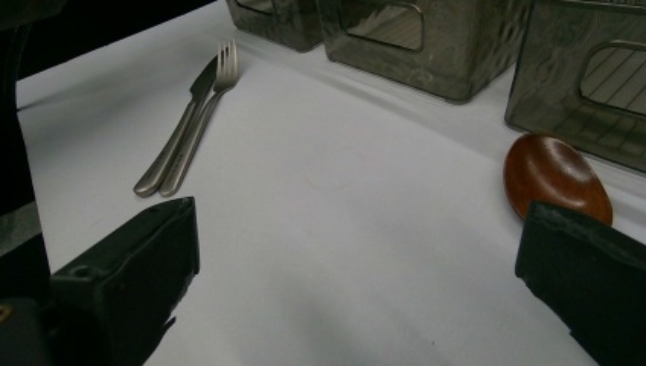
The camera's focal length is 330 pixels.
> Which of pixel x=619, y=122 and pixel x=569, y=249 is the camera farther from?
Pixel x=619, y=122.
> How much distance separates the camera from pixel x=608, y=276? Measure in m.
0.063 m.
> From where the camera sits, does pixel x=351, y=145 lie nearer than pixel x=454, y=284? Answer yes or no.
No.
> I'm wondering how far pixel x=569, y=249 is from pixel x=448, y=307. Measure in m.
0.079 m.
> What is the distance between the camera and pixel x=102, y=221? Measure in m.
0.221 m.
